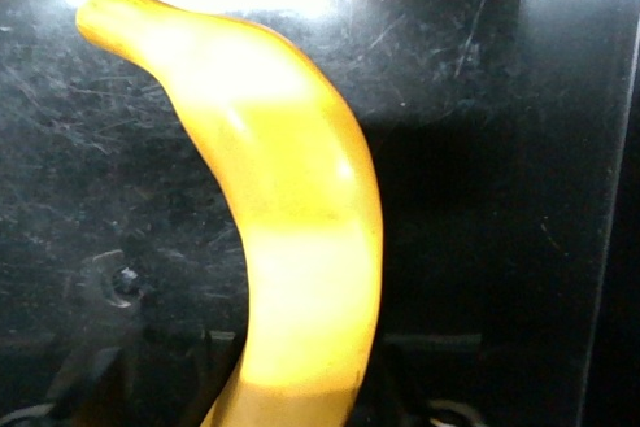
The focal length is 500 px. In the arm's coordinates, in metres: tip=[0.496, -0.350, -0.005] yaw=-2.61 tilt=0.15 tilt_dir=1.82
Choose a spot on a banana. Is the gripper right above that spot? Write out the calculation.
Banana: pixel (281, 142)
Going straight down, the gripper lands at: (251, 364)
Error right in the image: about 0.013 m
Error up in the image: about 0.078 m
Image right, in the arm's axes = (cos(yaw), sin(yaw)) = (cos(-2.61), sin(-2.61)) = (-0.862, -0.507)
Image up, in the arm's axes = (-sin(yaw), cos(yaw)) = (0.507, -0.862)
Move = error right * image right + error up * image up = 0.013 * (-0.862, -0.507) + 0.078 * (0.507, -0.862) = (0.028, -0.074) m
Goal = tip + move = (0.496, -0.350) + (0.028, -0.074) = (0.524, -0.424) m
Length of the move = sqrt(0.028^2 + (-0.074)^2) = 0.079 m
Lined up (within 0.02 m)? 0.079 >= 0.02, so no
